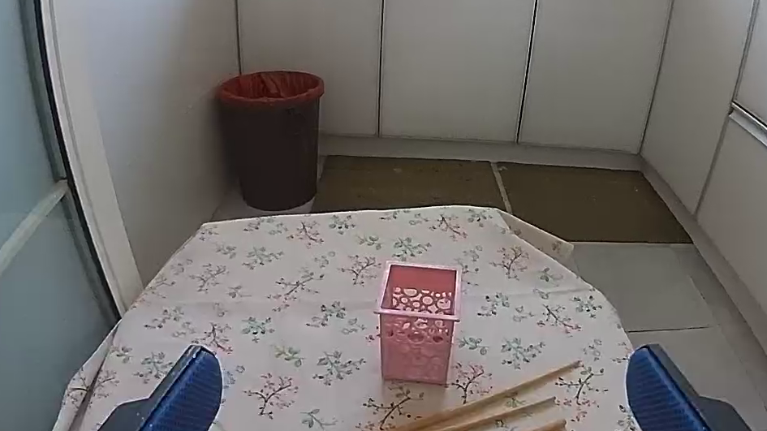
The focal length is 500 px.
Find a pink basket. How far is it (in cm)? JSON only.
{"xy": [420, 295], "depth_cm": 51.4}
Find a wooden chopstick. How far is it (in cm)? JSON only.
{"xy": [437, 420], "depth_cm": 44.9}
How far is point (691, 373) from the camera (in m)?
0.826
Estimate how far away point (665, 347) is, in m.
0.887
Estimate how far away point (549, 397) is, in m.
0.482
